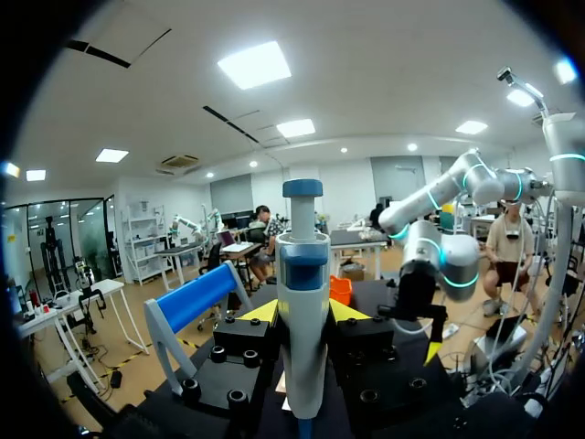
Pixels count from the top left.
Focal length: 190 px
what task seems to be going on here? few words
gripping a pipette-like tool

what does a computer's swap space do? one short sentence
It lets the system move less-used memory pages to disk when RAM runs low.

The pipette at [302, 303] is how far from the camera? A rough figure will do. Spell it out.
eight centimetres

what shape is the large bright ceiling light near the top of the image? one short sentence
It looks like a four-sided, roughly rectangular panel.

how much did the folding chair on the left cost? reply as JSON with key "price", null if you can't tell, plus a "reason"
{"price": null, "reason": "can't tell the price from a photo"}

